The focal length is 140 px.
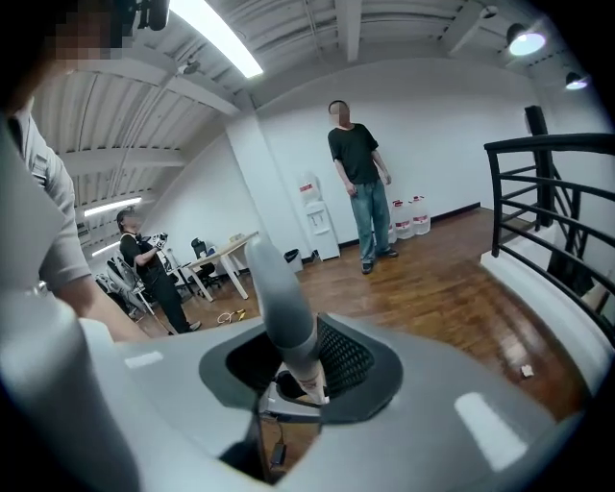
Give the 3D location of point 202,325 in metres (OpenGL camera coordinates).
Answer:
(-1.407, -1.153, -1.609)

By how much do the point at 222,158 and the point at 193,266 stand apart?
1916 mm

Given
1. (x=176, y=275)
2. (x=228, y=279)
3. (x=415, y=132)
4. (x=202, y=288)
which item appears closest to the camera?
(x=415, y=132)

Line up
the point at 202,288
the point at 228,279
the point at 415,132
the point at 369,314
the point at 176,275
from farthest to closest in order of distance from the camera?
the point at 176,275
the point at 228,279
the point at 202,288
the point at 415,132
the point at 369,314

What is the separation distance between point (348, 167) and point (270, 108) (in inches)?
66.99

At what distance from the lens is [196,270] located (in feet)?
9.398

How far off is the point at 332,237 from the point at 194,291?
3485 mm

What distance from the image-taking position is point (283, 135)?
1.919 metres

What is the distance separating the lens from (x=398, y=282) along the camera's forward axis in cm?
117.2

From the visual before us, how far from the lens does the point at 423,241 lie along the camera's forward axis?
156.1 centimetres

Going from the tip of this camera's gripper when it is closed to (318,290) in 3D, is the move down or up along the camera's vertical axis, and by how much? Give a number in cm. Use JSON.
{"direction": "down", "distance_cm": 48.7}

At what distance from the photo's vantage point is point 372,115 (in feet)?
5.109

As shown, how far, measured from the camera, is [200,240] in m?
2.884

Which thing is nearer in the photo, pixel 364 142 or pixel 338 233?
pixel 364 142

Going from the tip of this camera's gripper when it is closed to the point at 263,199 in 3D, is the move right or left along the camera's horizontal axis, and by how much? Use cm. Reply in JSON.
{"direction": "left", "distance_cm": 61.1}

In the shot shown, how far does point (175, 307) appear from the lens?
1236 millimetres

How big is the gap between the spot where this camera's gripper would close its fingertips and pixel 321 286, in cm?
158.8

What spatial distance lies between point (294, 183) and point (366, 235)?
1345 millimetres

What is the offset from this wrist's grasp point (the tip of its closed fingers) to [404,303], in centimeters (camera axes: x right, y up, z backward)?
(78.6, -42.3, -84.6)

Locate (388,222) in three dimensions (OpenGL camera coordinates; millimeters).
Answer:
(976, 227, -1529)

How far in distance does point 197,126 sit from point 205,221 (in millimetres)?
1874

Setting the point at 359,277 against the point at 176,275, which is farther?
the point at 176,275

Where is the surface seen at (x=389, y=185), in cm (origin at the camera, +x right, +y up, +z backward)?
(125.6, 82.4, -187.6)

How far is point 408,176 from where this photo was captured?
175.7 cm

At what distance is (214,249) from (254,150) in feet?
5.418

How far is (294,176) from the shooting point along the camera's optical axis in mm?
2108

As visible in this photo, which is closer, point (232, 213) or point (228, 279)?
point (232, 213)
